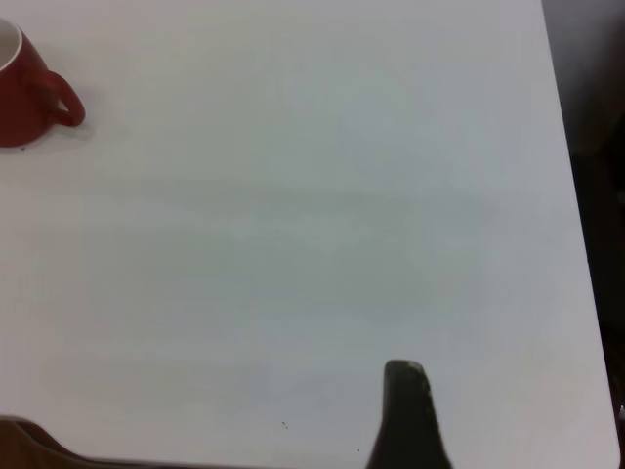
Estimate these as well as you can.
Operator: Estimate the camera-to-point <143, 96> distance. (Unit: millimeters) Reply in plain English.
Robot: 607 millimeters or so.
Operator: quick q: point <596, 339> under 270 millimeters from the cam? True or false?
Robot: false
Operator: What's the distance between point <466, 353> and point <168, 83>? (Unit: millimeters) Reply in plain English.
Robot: About 394 millimeters apart.
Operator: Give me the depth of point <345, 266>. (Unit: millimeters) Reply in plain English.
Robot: About 522 millimeters.
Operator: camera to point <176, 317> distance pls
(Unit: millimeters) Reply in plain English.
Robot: It's 495 millimeters away.
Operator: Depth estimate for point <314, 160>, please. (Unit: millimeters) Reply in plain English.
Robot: Roughly 575 millimeters.
